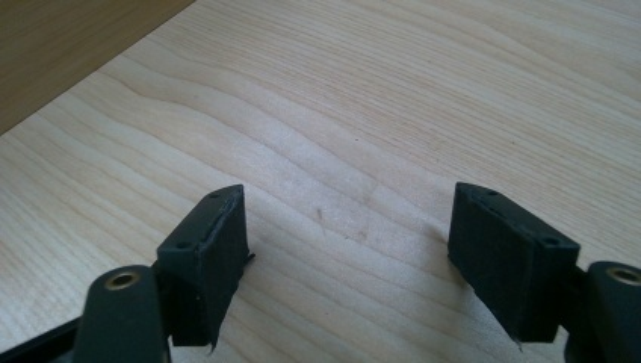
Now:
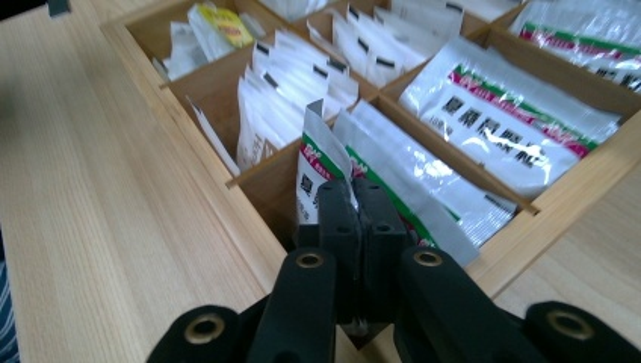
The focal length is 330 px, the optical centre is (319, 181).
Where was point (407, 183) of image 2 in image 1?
out of view
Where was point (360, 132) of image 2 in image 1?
out of view
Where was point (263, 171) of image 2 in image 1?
out of view
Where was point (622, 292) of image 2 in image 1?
[189, 69]
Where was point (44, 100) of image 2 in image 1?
out of view
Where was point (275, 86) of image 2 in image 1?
out of view
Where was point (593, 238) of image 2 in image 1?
[178, 34]
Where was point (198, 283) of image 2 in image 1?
out of view
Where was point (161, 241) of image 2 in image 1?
out of view
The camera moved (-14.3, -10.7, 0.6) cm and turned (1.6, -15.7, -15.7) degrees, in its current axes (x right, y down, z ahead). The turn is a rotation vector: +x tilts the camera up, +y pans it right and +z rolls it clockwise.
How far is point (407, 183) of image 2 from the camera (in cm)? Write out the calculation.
In image 1: out of view, so can't triangulate
Estimated depth ~ 10.9 cm
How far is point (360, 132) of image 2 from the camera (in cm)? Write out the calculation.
In image 1: out of view, so can't triangulate
Estimated depth ~ 12.2 cm
